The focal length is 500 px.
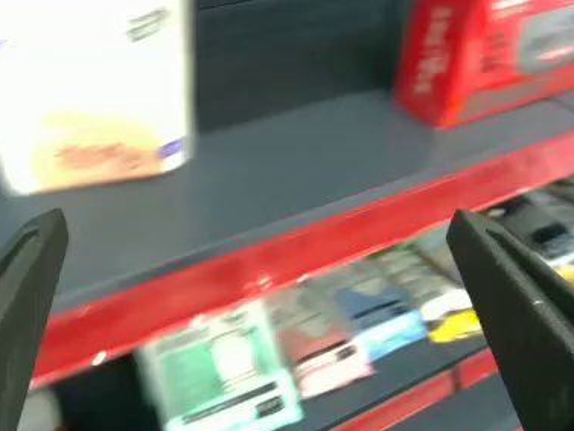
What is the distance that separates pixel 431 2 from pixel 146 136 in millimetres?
262

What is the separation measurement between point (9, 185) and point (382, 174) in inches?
11.86

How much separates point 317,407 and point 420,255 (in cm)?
36.4

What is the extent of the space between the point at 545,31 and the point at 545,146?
9.7 cm

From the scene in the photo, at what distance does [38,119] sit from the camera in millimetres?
346

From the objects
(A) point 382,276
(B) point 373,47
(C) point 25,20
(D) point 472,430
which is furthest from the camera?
(D) point 472,430

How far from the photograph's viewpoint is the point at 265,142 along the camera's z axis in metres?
0.46

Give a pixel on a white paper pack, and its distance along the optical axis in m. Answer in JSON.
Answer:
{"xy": [66, 69], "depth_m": 0.328}

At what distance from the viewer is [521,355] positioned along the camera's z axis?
0.344ft

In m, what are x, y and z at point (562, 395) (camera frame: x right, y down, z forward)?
(0.047, 0.031, 0.091)

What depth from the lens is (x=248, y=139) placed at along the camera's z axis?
0.47m

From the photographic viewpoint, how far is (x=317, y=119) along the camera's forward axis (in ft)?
1.62

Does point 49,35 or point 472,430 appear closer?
point 49,35

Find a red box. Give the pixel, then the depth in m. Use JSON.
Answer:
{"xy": [498, 40], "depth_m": 0.441}

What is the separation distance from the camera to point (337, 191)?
1.313ft

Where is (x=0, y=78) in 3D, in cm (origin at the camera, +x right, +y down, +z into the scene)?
(-19.1, -9.2, 32.0)

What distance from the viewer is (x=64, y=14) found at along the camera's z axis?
30.8cm

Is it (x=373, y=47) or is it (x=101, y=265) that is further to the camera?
(x=373, y=47)

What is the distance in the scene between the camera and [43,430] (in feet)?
1.90
